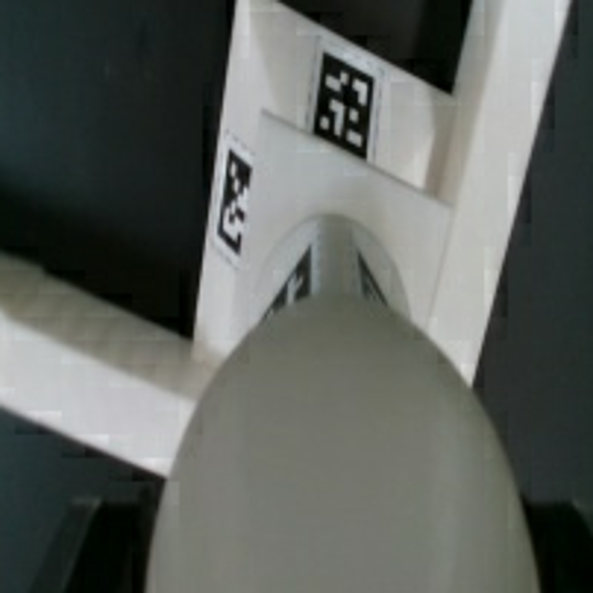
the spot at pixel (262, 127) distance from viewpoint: 4.8 inches
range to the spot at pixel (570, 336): 7.9 inches
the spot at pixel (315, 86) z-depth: 6.5 inches
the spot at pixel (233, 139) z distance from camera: 6.7 inches
